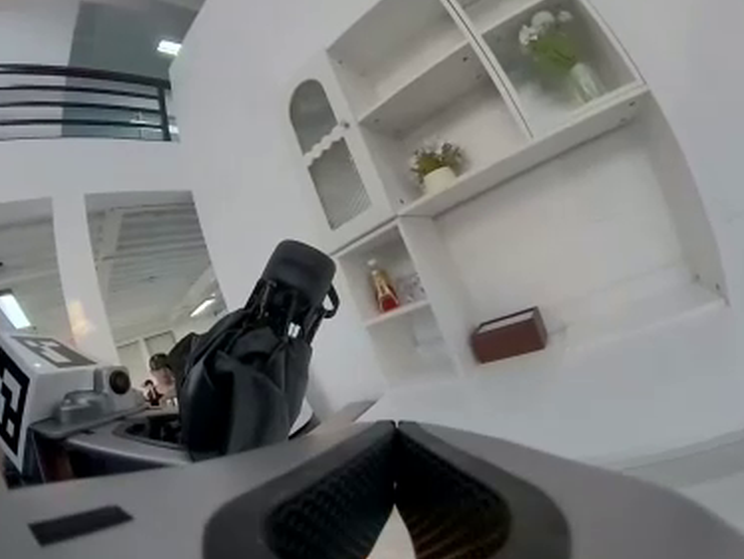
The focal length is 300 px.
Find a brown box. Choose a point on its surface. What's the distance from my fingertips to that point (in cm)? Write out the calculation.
Where the fingertips would meet: pixel (382, 419), depth ≈ 10.7 cm
Brown box: pixel (522, 333), depth ≈ 81.7 cm
Ahead = object depth - fingertip depth = 81.7 - 10.7 = 71.0 cm
Right of the fingertips ≈ 35.2 cm
Down from the fingertips ≈ 10.4 cm
Distance = √(ahead² + right² + down²) = √(71.0² + 35.2² + 10.4²) = 79.9 cm
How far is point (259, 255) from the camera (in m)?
1.587
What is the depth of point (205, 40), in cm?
159.9
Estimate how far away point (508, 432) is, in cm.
52.3
